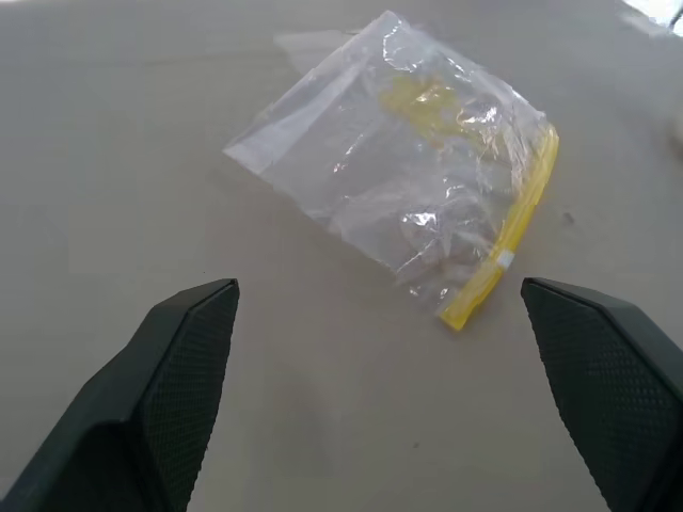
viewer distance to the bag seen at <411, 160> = 25.4 cm
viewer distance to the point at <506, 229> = 23.3 cm
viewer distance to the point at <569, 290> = 8.7 cm
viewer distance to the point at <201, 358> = 7.6 cm
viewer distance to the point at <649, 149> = 35.2 cm
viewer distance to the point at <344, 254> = 20.0 cm
